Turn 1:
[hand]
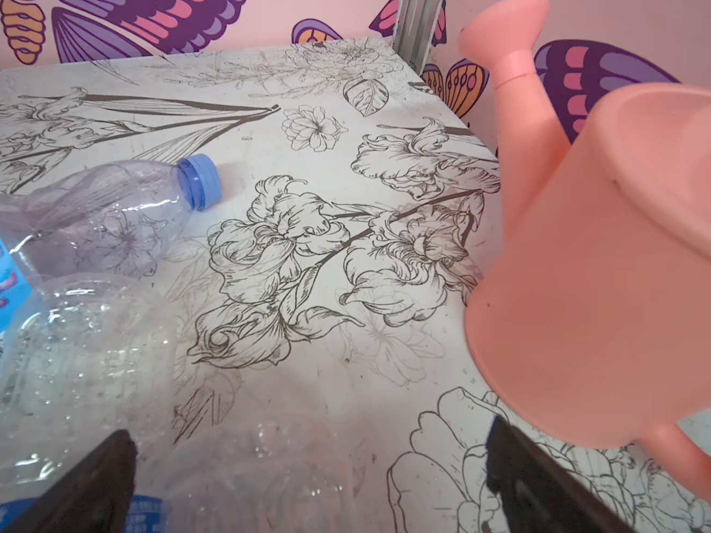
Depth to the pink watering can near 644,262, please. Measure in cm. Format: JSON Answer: {"result_cm": 11.8}
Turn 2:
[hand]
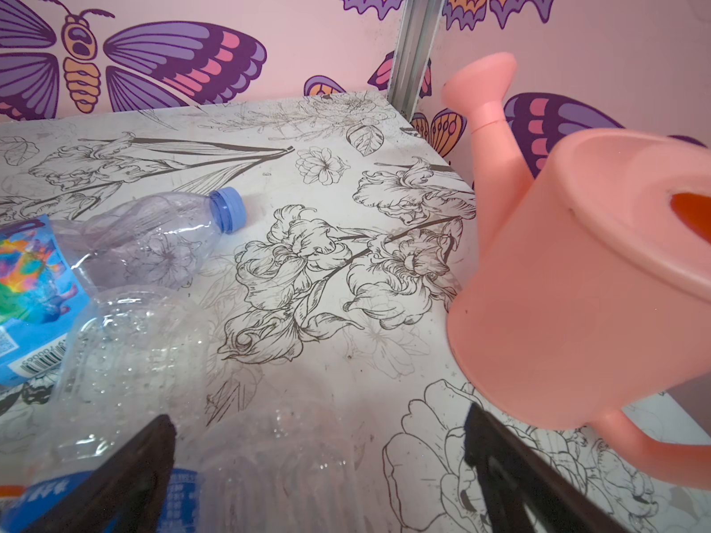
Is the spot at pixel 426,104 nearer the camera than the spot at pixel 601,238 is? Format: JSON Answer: {"result": false}
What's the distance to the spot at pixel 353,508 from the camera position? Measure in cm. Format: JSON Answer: {"result_cm": 14.7}
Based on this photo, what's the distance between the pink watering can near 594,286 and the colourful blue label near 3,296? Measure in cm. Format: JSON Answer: {"result_cm": 24.8}
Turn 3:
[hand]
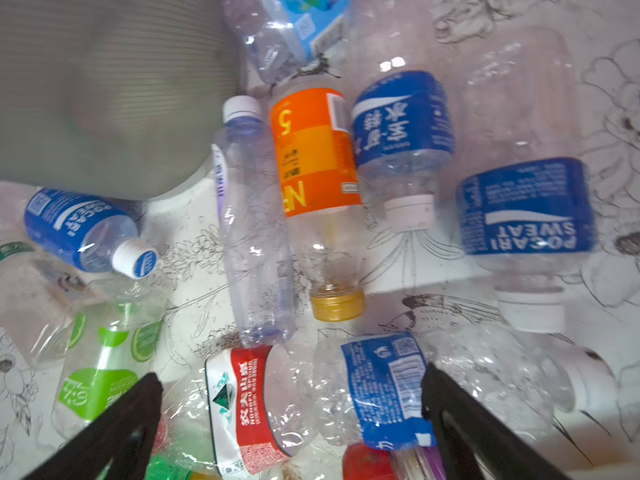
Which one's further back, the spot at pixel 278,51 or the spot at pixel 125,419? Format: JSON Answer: {"result": "spot at pixel 278,51"}
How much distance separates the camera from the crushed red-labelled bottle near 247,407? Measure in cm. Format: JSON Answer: {"result_cm": 19.6}
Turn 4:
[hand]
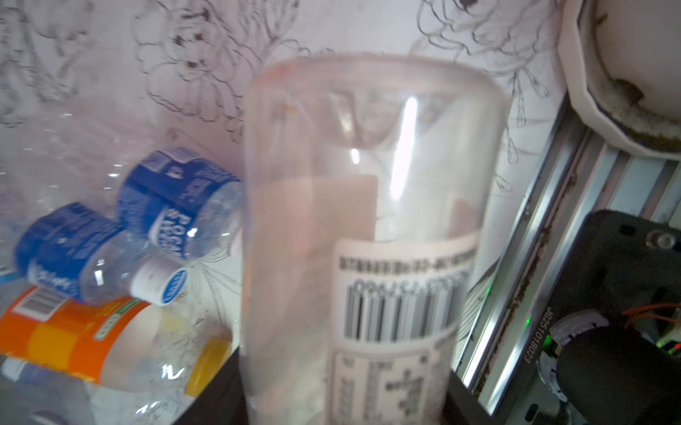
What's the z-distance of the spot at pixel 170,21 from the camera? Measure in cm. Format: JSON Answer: {"result_cm": 18.8}
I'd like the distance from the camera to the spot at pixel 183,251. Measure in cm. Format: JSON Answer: {"result_cm": 15.0}
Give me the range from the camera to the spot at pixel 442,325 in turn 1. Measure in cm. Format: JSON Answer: {"result_cm": 21.7}
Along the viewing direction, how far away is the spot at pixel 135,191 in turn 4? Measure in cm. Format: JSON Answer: {"result_cm": 14.2}
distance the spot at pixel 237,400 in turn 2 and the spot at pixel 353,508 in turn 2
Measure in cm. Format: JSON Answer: {"result_cm": 7.8}
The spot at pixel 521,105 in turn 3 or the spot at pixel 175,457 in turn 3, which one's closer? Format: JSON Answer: {"result": "spot at pixel 521,105 in turn 3"}
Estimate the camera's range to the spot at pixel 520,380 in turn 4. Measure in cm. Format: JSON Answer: {"result_cm": 19.4}
